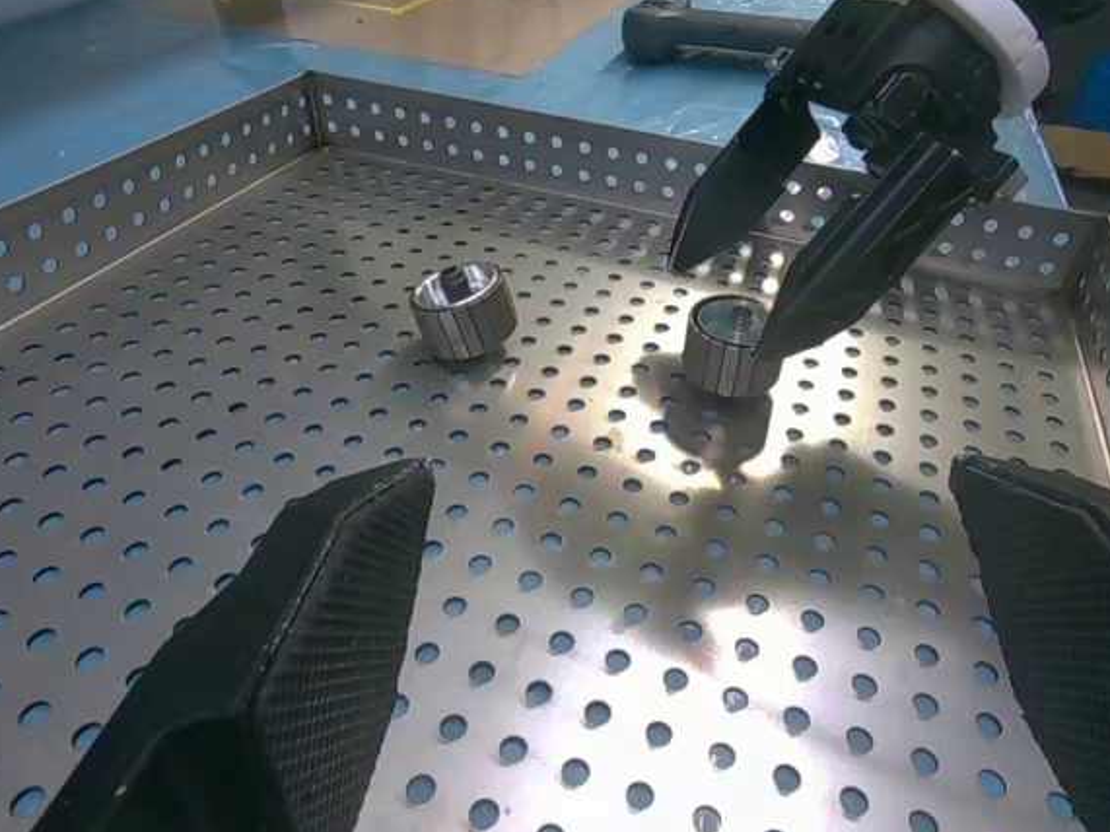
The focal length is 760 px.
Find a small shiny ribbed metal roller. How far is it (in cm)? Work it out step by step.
Pixel: (463, 310)
Edges: (418, 329), (509, 295)
Size in pixels = √((509 - 418)² + (329 - 295)²) = 97 px
True size ≈ 3.4 cm
Distance = focal length × true size / size in pixels = 760 × 3.4 / 97 = 26.6 cm
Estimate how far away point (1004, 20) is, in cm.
20.6
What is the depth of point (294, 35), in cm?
58.5
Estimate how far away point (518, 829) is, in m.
0.157
